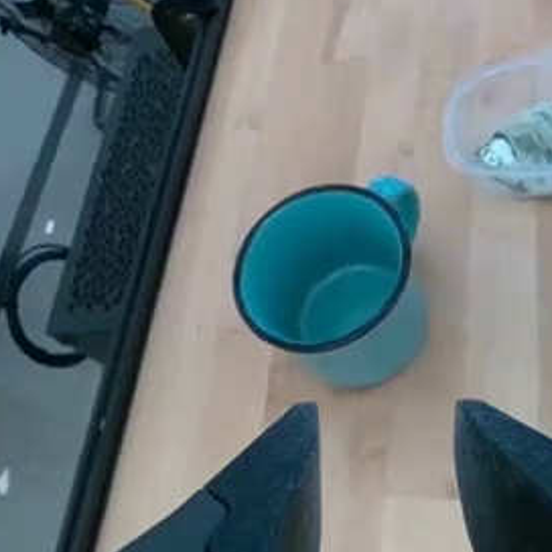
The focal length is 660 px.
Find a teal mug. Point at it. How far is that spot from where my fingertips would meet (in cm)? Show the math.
Where the fingertips would meet: at (383, 422), depth ≈ 11.0 cm
Teal mug: at (327, 289), depth ≈ 48.2 cm
Ahead = object depth − fingertip depth = 48.2 − 11.0 = 37.2 cm
Right of the fingertips ≈ -0.6 cm
Down from the fingertips ≈ -3.2 cm
Total distance = √(ahead² + right² + down²) = √(37.2² + (-0.6)² + (-3.2)²) = 37.3 cm
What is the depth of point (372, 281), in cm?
47.4
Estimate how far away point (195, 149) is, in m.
0.611
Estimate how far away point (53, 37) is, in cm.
171.9
